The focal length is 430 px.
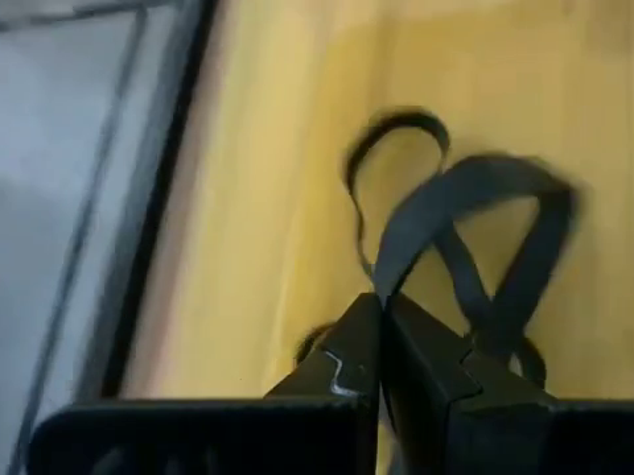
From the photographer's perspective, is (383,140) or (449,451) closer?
(449,451)

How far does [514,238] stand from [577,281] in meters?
0.032

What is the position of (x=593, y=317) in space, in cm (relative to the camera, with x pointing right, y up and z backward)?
(11.4, -3.3, -16.7)

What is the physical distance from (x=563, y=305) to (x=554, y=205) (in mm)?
44

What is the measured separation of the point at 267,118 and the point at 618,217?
0.186 m

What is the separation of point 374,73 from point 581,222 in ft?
0.444

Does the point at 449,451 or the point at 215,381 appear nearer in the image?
the point at 449,451

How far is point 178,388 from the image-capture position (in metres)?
0.245

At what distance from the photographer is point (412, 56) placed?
0.232m

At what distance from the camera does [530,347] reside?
0.171m

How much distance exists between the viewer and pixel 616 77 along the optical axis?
183mm

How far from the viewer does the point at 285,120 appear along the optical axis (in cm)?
24.6

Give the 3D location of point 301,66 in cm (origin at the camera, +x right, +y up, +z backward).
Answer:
(-0.8, 9.9, -24.9)

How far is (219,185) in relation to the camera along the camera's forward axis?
0.854 feet

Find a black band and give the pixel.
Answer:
[486, 178]

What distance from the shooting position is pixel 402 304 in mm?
95

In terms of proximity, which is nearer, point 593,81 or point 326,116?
point 593,81

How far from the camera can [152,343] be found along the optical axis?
26.2 centimetres
